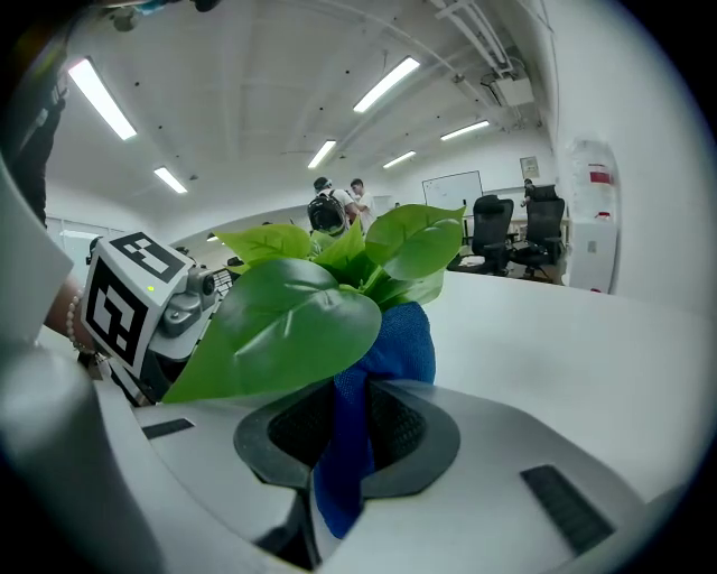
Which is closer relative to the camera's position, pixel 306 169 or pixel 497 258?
pixel 497 258

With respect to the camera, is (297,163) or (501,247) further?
(297,163)

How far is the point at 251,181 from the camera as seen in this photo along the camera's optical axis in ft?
11.826

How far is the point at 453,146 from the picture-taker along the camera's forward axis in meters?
3.693

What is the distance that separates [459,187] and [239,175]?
204.20 inches

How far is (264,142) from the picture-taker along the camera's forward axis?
2890mm

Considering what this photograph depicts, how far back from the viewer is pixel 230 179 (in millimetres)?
3299

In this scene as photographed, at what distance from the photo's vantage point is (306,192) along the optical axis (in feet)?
14.561

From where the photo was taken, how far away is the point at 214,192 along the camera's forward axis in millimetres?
3212

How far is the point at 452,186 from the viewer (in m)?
2.897

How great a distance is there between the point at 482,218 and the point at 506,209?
1.005 feet

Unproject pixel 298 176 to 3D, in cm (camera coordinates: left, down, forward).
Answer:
(164.5, -308.7, 417.2)

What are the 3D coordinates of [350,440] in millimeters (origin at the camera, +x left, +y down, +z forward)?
(4, 100, 87)

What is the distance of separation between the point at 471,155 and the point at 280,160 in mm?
5255

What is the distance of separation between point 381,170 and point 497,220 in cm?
524.9

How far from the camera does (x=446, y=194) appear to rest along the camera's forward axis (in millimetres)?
3022
